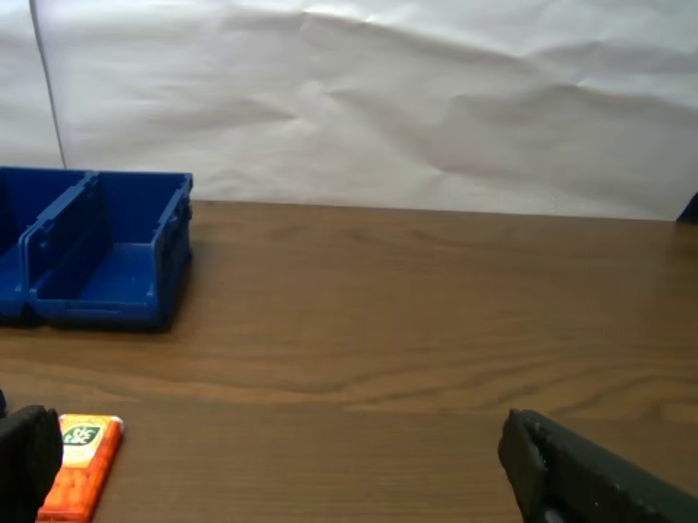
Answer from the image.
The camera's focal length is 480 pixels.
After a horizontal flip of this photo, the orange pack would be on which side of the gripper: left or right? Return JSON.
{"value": "right"}

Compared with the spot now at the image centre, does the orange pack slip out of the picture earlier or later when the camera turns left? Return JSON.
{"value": "later"}

